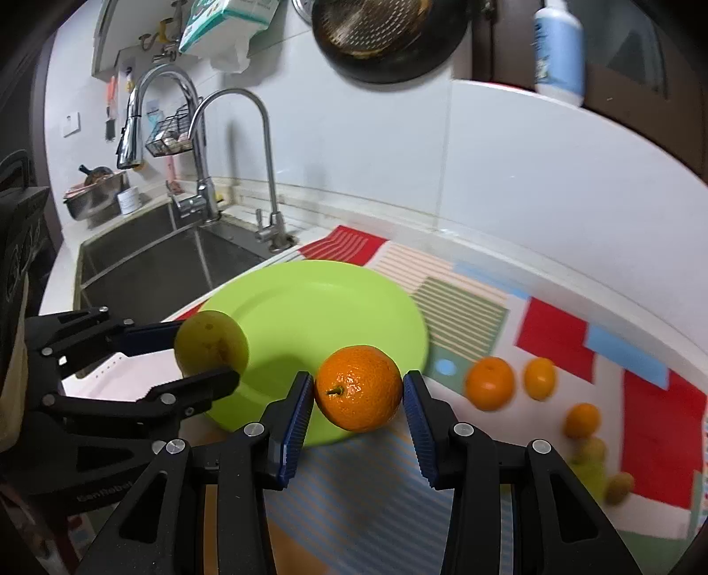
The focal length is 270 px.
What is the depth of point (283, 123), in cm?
40.3
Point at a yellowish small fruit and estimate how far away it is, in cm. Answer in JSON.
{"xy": [210, 340], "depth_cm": 13.2}
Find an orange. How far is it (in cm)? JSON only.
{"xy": [357, 382], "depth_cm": 10.7}
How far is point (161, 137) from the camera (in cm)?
48.4
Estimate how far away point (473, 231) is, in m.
0.32
